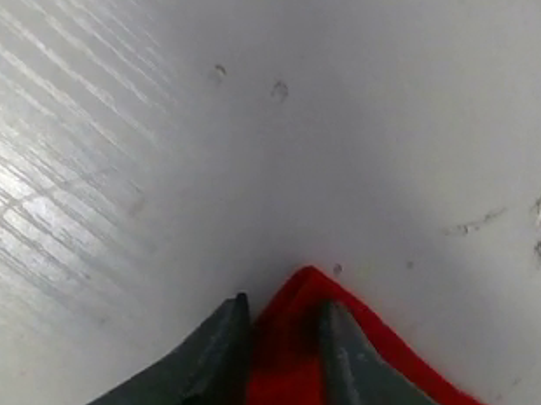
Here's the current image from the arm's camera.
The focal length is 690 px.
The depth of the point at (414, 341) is 15.8 centimeters.
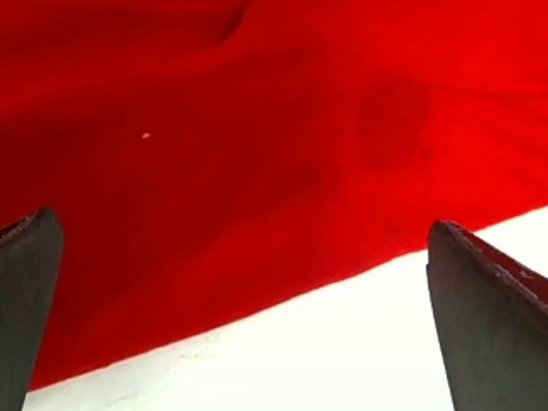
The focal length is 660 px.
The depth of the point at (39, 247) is 13.6 centimeters.
